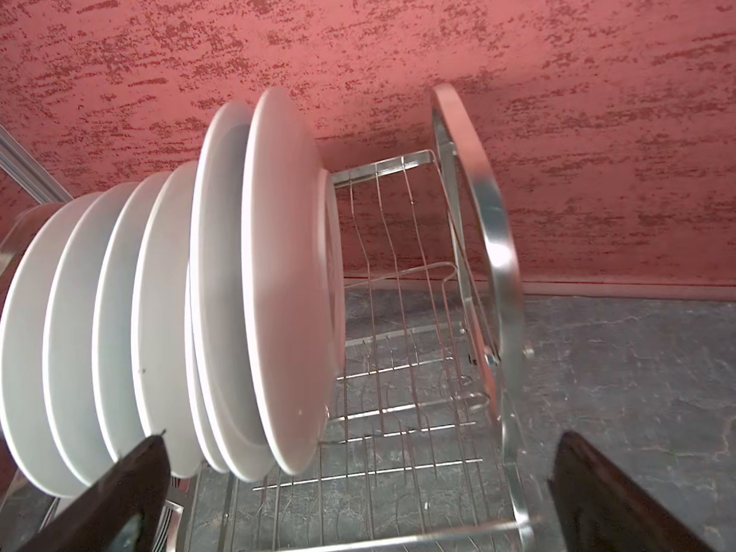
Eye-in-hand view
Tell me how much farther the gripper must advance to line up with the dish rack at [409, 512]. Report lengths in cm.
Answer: 21.5
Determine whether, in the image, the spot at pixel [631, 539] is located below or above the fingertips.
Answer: below
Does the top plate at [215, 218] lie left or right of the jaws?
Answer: left
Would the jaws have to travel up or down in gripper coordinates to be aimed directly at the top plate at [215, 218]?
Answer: up
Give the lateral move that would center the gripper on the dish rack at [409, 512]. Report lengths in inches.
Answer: right: 2.5
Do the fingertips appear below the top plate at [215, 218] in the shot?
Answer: yes
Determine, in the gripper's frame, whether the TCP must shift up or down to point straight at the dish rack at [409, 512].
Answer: down
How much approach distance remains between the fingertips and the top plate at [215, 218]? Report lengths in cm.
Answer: 8.7
